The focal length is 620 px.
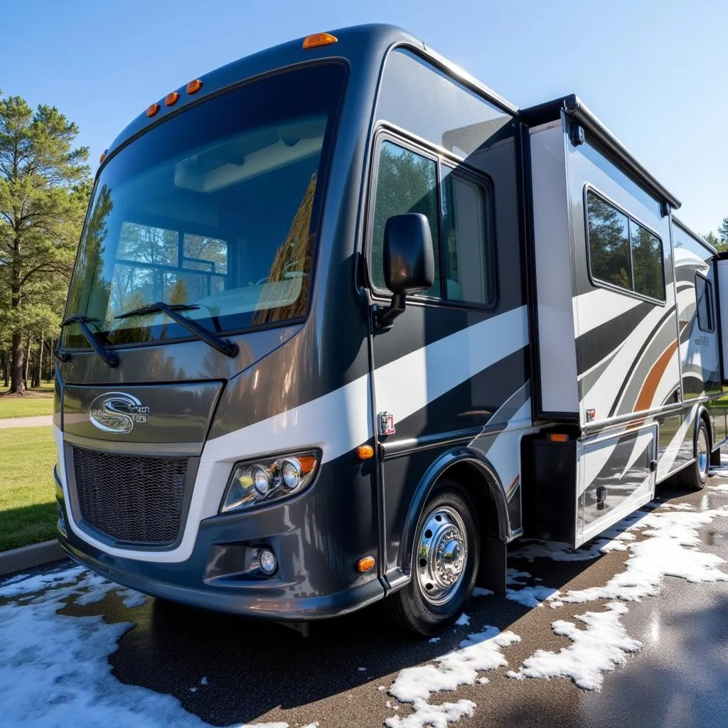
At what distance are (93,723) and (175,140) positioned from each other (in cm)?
284

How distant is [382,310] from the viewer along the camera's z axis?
112 inches

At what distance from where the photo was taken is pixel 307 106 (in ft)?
9.75

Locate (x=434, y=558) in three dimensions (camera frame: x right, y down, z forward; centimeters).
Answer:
(38, 103, 331)

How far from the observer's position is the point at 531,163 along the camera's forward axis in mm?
4086

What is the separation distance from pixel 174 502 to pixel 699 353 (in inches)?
242

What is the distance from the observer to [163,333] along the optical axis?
9.81 feet

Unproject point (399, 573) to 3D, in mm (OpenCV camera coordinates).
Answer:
(164, 974, 2904)

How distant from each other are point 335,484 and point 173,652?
145 cm

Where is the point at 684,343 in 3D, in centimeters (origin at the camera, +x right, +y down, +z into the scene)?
(323, -20, 629)

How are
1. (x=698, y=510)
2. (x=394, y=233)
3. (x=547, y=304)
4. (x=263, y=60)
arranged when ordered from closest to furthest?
(x=394, y=233)
(x=263, y=60)
(x=547, y=304)
(x=698, y=510)

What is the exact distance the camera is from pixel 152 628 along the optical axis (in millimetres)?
3553

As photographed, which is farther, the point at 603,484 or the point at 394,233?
the point at 603,484

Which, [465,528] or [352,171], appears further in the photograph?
[465,528]

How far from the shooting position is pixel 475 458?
342 cm

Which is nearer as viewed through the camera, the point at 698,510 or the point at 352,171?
the point at 352,171

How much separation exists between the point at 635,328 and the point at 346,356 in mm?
3174

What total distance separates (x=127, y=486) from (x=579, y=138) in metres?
3.42

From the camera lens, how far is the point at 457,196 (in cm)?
353

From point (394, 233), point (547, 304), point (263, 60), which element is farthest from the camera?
point (547, 304)

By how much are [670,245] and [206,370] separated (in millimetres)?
5045

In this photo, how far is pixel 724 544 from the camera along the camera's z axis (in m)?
4.98

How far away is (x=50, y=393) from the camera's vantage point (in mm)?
35969
